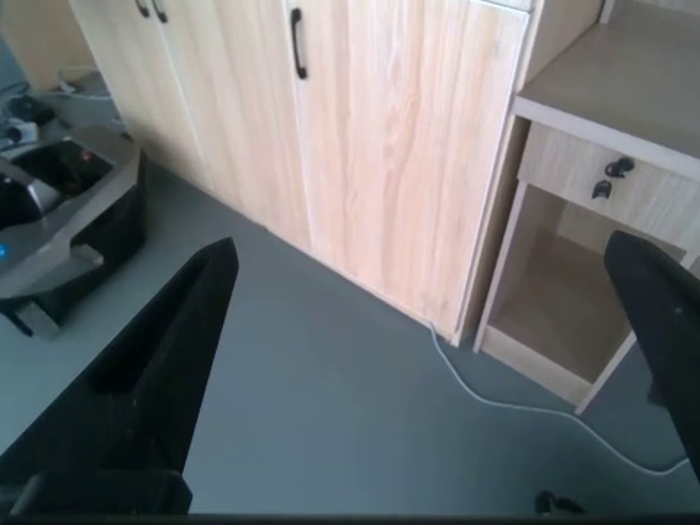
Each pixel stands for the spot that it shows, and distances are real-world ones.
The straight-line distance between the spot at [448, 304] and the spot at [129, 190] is 0.838 m.
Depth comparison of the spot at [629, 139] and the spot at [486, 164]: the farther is the spot at [486, 164].
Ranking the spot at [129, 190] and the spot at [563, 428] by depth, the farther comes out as the spot at [129, 190].
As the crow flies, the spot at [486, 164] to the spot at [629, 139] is 0.209 m.
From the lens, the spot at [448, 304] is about 1.020 m away.
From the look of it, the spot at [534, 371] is 1.037 m from the camera.
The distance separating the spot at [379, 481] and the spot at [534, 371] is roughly 0.411 m.
